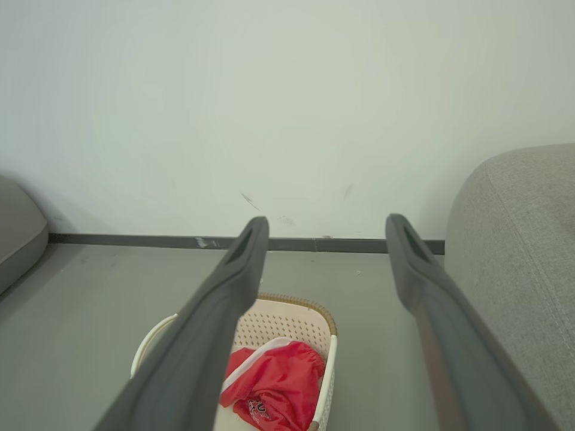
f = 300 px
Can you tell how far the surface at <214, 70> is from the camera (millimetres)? 591 mm
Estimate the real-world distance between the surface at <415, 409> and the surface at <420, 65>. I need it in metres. 0.573 m
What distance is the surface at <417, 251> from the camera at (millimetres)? 87 mm
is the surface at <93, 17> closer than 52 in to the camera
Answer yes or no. yes
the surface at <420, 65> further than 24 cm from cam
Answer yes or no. yes
